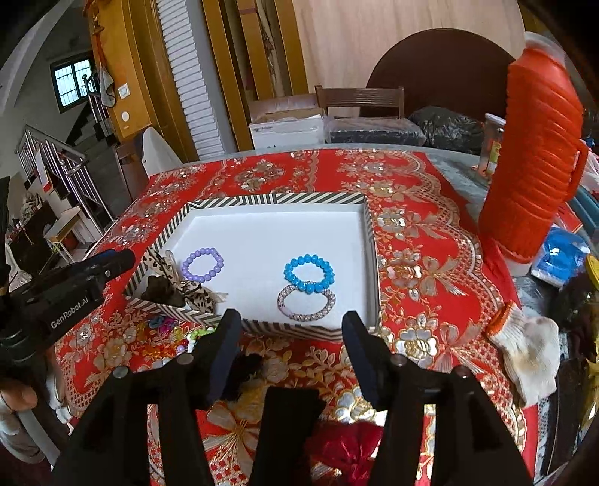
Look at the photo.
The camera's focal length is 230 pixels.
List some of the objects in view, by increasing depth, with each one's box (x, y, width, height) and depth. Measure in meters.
silver beaded bracelet: [277, 284, 59, 38], 0.249 m
blue beaded bracelet: [284, 254, 51, 41], 0.264 m
purple beaded bracelet: [182, 247, 42, 36], 0.315 m
white rectangular tray: [125, 193, 255, 148], 0.354 m
brown wooden chair: [315, 85, 89, 33], 0.800 m
brown wooden chair: [113, 129, 36, 73], 1.056 m

